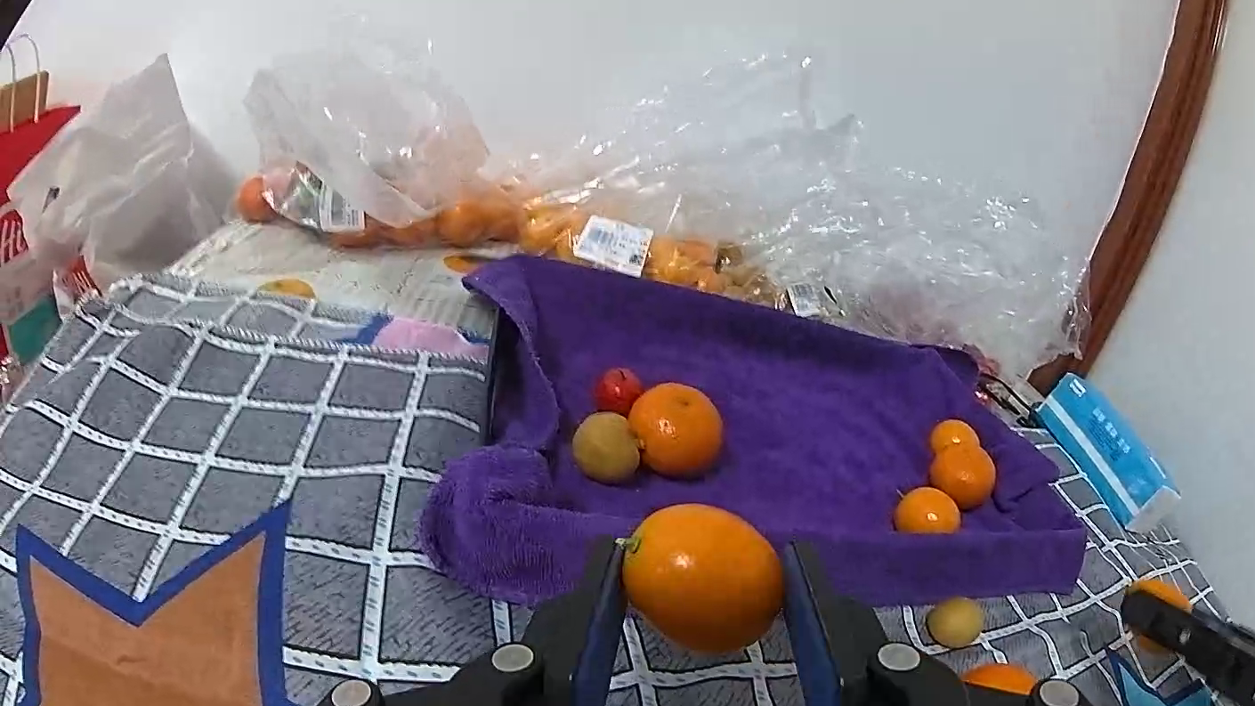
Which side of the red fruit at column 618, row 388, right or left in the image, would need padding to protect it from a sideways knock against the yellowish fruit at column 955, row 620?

right

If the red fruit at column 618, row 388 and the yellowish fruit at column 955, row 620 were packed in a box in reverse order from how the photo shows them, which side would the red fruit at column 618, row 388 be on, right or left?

right

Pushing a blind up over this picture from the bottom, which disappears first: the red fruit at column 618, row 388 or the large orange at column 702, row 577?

the large orange

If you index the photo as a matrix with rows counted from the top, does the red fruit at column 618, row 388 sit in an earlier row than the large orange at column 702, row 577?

yes

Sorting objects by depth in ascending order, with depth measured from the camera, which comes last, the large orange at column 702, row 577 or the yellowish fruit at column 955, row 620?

the yellowish fruit

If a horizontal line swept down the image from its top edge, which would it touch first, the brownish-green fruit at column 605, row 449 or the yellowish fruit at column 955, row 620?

the brownish-green fruit

